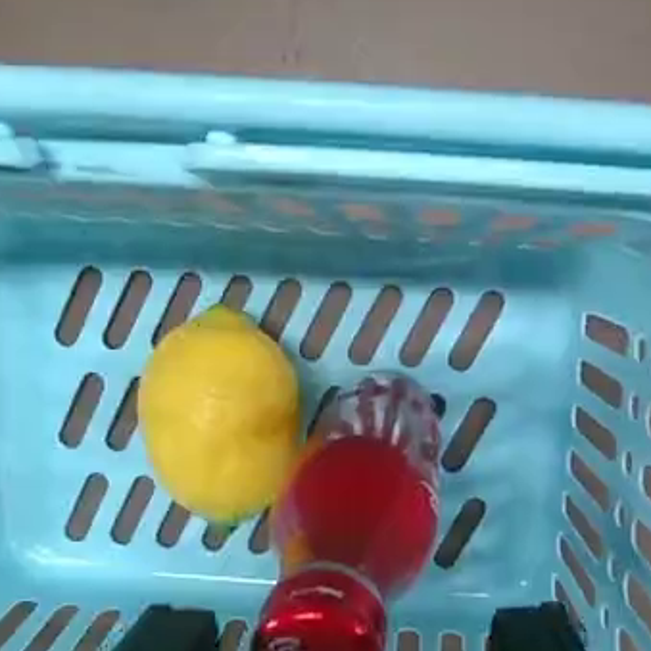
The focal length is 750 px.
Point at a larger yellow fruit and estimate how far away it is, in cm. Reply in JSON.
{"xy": [217, 386], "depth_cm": 27.7}
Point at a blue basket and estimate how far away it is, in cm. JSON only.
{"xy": [650, 313], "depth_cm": 22.9}
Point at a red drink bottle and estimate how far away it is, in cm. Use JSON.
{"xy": [354, 515], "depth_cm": 20.1}
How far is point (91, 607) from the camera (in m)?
0.335
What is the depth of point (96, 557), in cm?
35.2
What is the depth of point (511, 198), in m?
0.151
